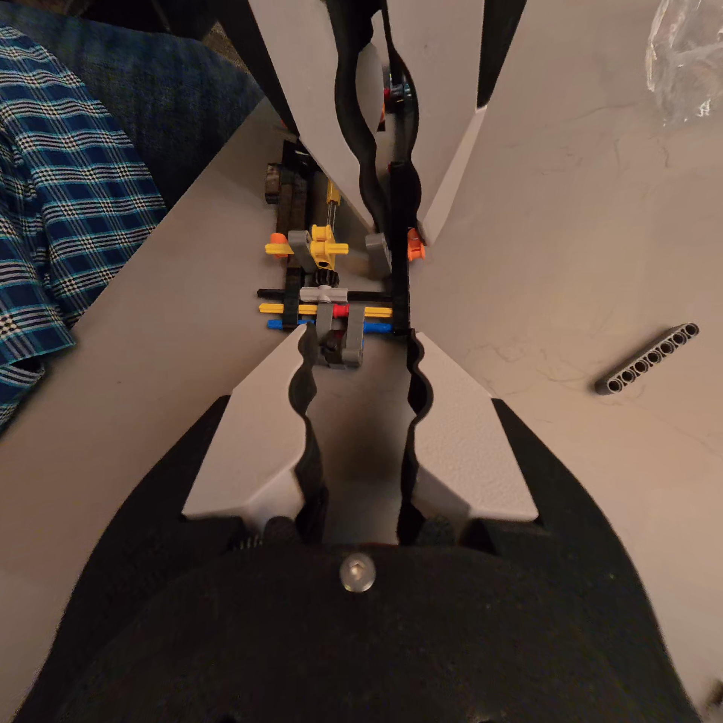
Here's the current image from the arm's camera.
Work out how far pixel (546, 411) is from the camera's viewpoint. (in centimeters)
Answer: 14.6 centimetres
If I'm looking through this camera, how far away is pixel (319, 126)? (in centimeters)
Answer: 11.1 centimetres
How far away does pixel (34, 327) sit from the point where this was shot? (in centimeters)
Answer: 13.4 centimetres
